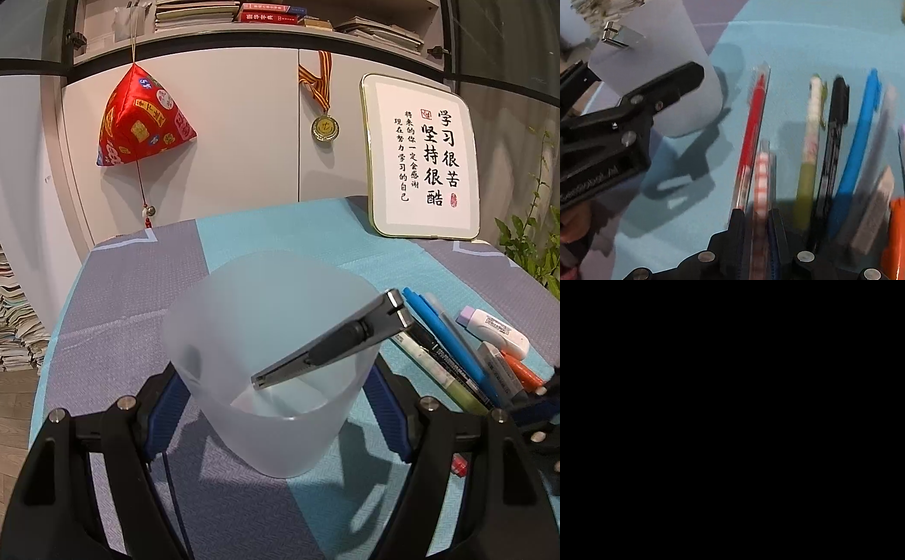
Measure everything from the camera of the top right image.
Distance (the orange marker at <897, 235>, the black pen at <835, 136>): 3.0 in
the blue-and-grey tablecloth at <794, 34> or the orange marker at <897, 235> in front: the orange marker
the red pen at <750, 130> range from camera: 6.1 in
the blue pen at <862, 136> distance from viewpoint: 4.9 in
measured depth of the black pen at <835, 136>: 5.2 in
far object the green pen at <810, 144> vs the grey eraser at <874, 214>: the green pen
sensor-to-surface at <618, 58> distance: 4.1 in
